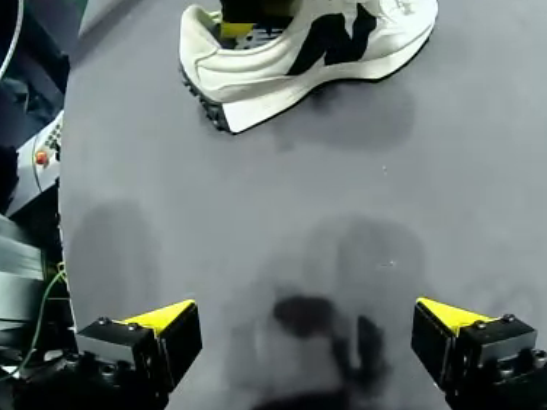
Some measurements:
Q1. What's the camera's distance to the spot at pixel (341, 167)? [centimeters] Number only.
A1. 26.7

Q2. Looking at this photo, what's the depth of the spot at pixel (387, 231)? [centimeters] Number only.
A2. 24.3

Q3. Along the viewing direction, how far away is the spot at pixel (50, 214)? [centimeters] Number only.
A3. 60.7

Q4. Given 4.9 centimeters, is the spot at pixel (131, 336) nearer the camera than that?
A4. No

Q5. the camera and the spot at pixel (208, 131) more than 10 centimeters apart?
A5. Yes

